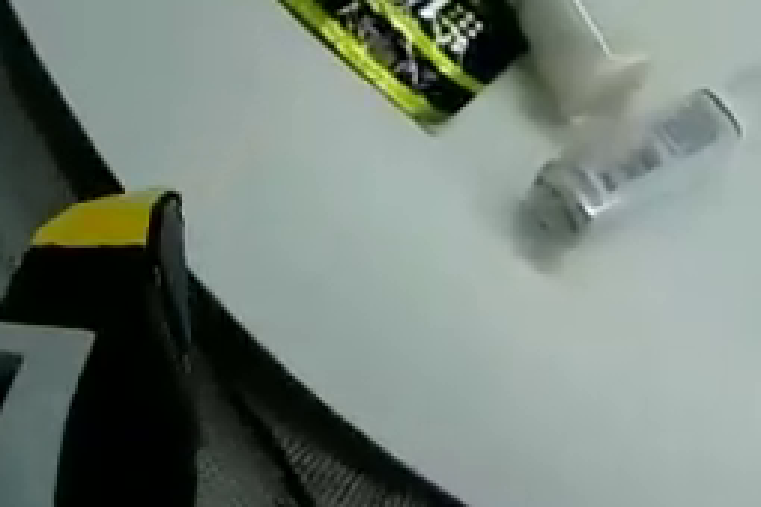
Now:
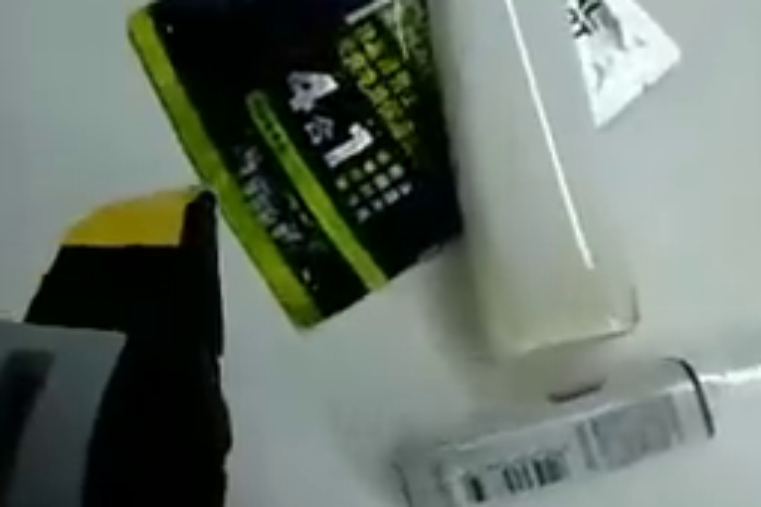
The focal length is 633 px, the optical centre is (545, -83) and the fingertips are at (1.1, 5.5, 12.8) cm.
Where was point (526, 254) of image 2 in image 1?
[580, 30]
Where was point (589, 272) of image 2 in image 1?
[618, 32]
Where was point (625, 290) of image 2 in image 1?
[648, 40]
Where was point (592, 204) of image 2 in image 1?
out of view
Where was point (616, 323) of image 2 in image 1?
[644, 55]
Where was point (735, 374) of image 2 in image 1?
[739, 100]
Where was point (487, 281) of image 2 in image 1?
[557, 64]
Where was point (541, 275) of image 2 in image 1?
[592, 39]
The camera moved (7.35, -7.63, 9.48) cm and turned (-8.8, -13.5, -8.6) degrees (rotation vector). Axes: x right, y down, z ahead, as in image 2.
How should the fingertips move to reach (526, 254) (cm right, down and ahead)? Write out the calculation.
In image 1: (580, 30)
Lens distortion: too large to triangulate
Depth ≈ 14.3 cm
Right of the camera ≈ -0.5 cm
Down from the camera ≈ 8.5 cm
Offset = (right, down, depth) − fingertips = (-0.5, 8.5, 14.3) − (1.1, 5.5, 12.8) = (-1.6, 3.0, 1.5) cm
If I closed now, would that point be between the fingertips? no
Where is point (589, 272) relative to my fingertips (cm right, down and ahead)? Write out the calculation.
In image 1: (618, 32)
Lens distortion: too large to triangulate
Depth ≈ 14.1 cm
Right of the camera ≈ 1.1 cm
Down from the camera ≈ 9.0 cm
Offset = (right, down, depth) − fingertips = (1.1, 9.0, 14.1) − (1.1, 5.5, 12.8) = (0.0, 3.5, 1.3) cm
If I closed now, would that point be between the fingertips? no
